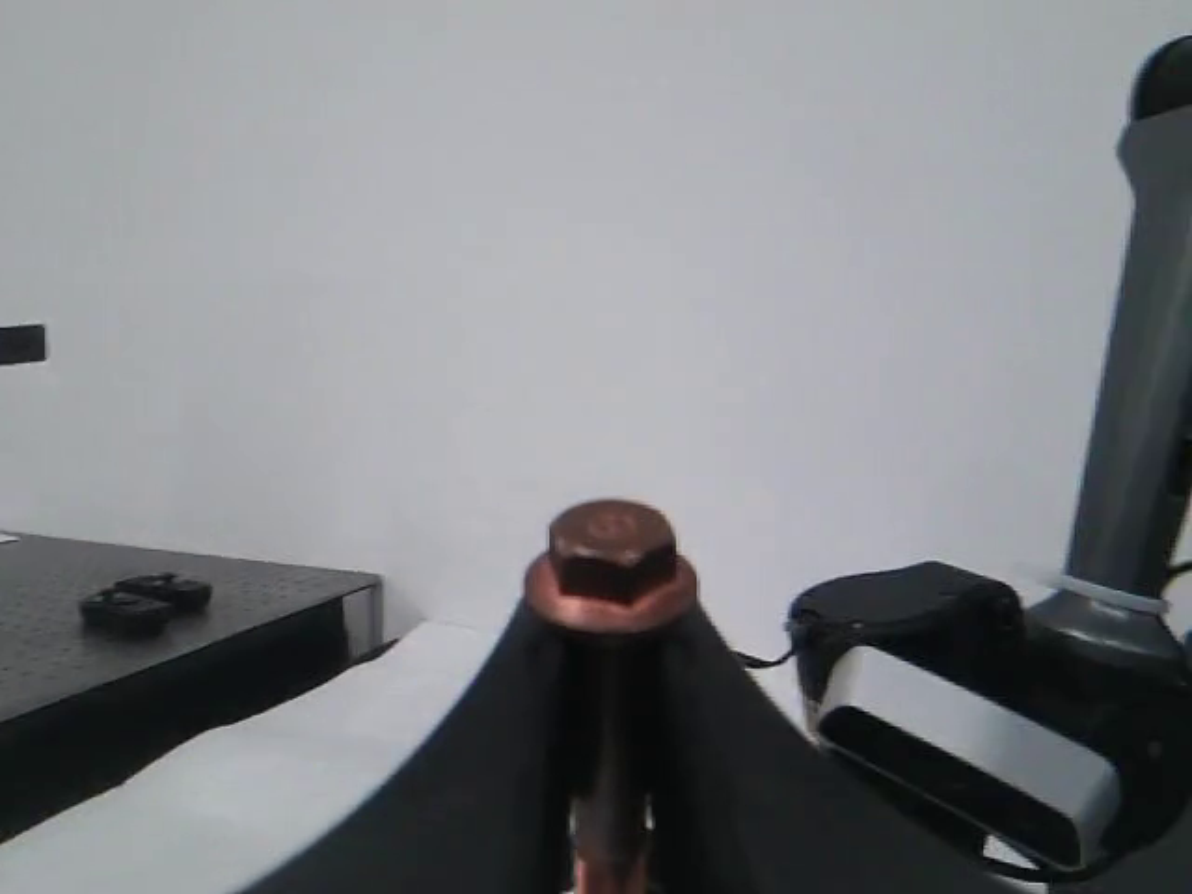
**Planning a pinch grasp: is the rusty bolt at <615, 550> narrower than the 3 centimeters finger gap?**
Yes

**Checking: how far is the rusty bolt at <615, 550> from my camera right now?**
9.4 centimeters

